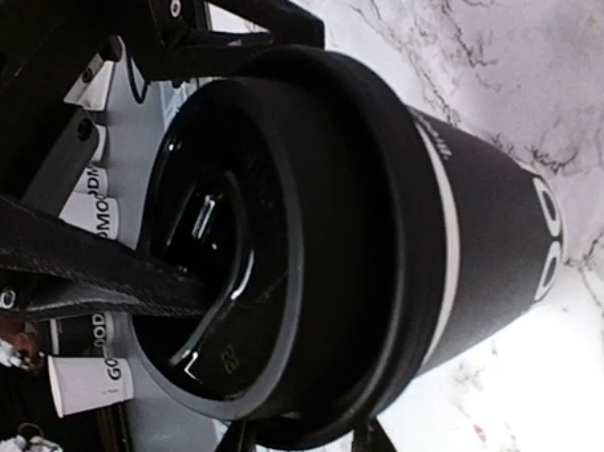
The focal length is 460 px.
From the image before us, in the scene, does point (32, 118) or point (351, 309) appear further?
point (32, 118)

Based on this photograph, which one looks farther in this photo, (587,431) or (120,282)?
(587,431)

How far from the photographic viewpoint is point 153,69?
0.150m

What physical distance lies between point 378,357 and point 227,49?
0.341 feet

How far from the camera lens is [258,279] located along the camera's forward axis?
8.3 cm

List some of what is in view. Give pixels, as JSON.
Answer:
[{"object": "cup", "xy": [485, 261]}]

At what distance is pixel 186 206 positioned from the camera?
0.100 meters

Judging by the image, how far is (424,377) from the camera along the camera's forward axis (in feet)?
0.653

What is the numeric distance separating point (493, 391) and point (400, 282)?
13.0 centimetres

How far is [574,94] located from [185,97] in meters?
0.354

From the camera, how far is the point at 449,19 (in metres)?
0.183

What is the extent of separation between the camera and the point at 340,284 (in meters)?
0.071

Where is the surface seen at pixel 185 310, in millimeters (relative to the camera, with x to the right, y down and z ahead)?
(-24, 18, 92)

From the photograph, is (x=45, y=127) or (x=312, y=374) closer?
(x=312, y=374)

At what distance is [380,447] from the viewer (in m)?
0.079

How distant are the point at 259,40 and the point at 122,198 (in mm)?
519

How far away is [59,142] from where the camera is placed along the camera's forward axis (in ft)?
0.427

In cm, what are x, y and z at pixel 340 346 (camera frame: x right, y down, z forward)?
(0.6, 2.0, 7.4)
